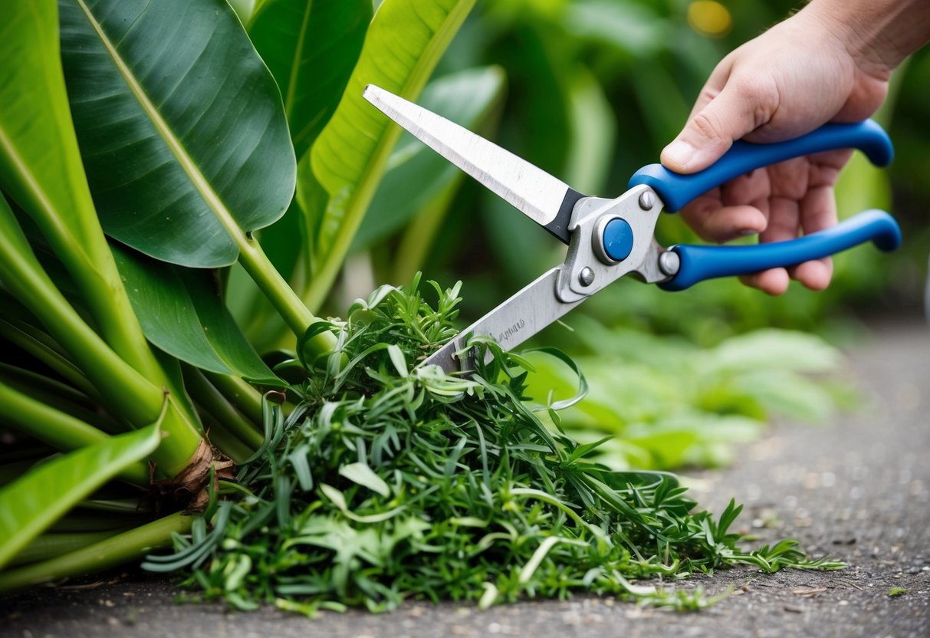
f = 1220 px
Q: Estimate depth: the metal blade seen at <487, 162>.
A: About 20.7 inches.
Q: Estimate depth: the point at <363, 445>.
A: About 18.4 inches.
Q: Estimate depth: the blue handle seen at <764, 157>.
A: About 23.4 inches.
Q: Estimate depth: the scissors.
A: About 21.4 inches.
